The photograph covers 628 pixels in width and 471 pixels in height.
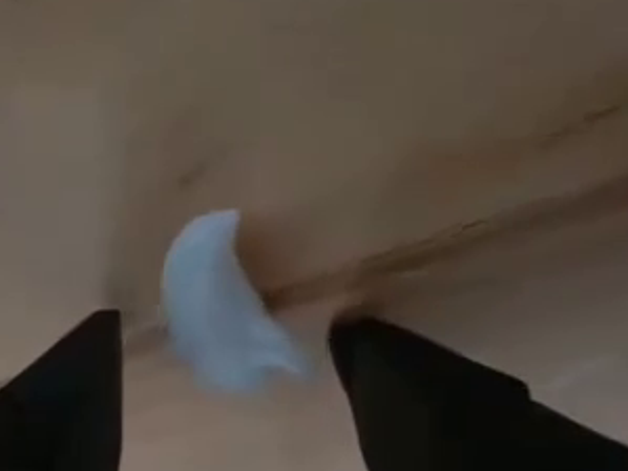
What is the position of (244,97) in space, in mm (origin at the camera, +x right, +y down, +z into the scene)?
(-9, -17, 83)

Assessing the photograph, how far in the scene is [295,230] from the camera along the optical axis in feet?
0.308

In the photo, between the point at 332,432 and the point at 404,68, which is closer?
the point at 404,68

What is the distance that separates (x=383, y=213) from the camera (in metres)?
0.092

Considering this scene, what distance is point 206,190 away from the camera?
91 millimetres

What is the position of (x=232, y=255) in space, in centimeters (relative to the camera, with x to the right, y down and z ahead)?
(-1.2, 0.3, 9.6)

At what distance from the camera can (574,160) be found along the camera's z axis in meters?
0.087

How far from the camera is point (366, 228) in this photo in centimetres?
9.4

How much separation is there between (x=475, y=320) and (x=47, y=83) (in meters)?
0.068

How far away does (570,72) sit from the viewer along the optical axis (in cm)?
8.1

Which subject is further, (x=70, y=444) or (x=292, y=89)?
(x=292, y=89)

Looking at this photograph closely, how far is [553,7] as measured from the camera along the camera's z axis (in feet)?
0.250

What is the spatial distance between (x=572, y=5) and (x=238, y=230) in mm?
48

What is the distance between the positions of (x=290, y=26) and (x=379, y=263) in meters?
0.036

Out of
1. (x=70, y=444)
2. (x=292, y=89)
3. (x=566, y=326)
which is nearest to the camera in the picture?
(x=70, y=444)

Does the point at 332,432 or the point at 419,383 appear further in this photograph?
the point at 332,432

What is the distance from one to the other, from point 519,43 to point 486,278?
3.4 centimetres

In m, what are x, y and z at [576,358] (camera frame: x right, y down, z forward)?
(0.037, 0.018, 0.107)

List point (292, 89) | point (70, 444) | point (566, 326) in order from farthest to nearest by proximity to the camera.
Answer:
point (566, 326) > point (292, 89) > point (70, 444)

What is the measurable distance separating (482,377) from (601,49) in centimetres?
3.9

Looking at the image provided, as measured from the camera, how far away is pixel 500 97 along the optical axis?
0.083 m

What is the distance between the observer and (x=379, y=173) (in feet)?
0.291
